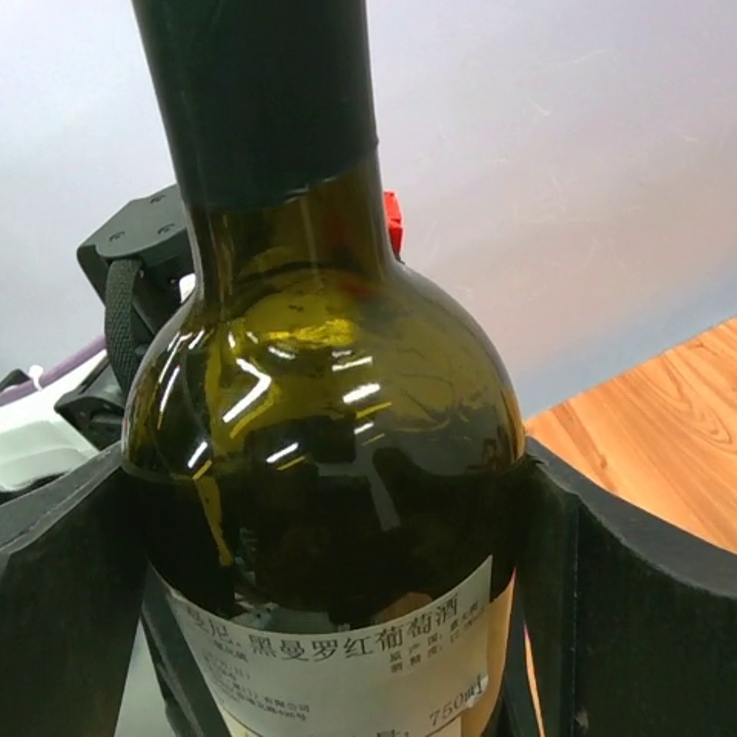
### Estimate the offset from the camera to the wine bottle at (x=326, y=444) in centimetres, expressed along x right, y down, z forward.
(-0.6, 1.2, 10.2)

